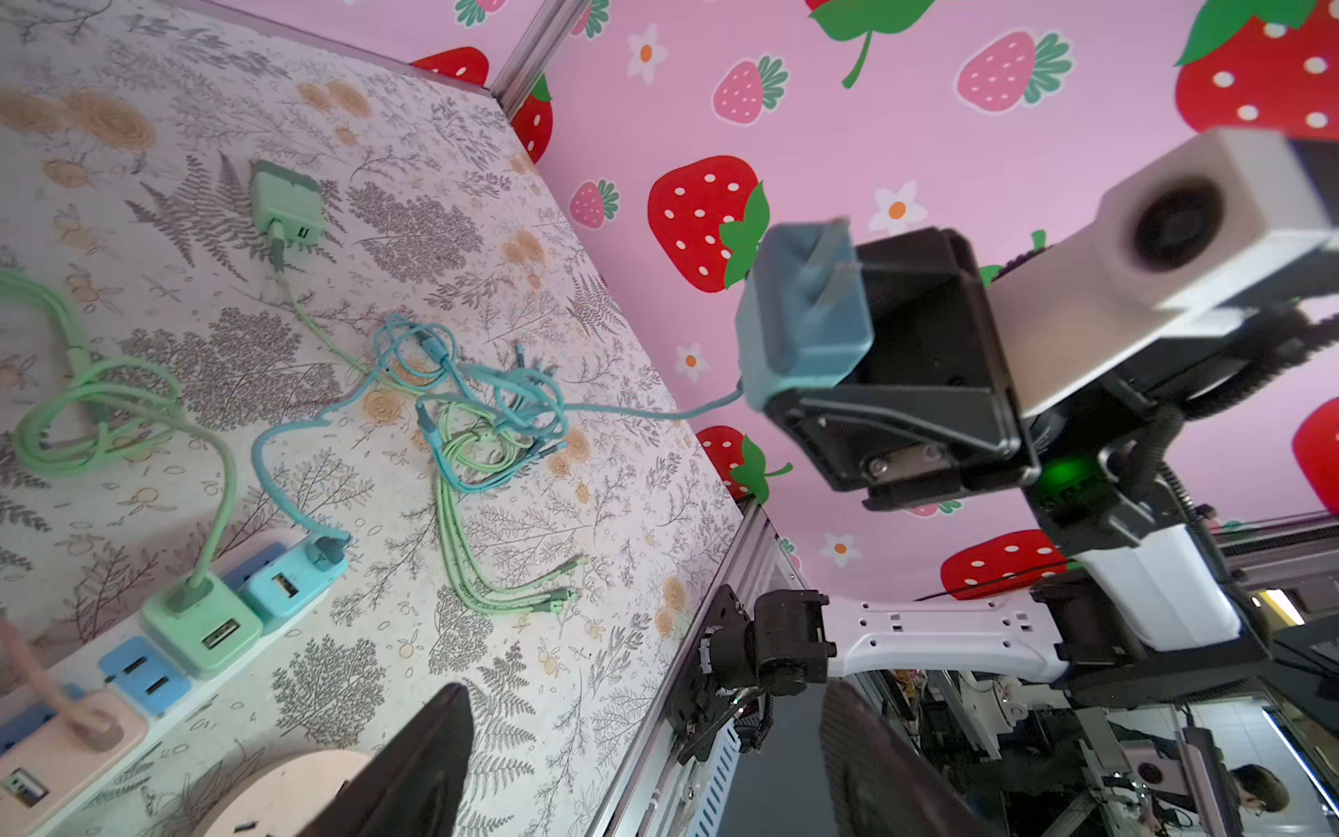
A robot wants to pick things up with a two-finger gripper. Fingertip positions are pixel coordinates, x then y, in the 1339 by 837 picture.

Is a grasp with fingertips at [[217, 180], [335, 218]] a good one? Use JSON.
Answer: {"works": true}

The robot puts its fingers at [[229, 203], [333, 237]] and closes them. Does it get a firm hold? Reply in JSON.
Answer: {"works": true}

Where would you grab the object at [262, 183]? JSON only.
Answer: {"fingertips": [[233, 218], [332, 246]]}

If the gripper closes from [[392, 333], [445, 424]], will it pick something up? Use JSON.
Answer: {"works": true}

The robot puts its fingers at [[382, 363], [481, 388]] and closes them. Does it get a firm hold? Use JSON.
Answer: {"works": false, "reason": "finger_hits_object"}

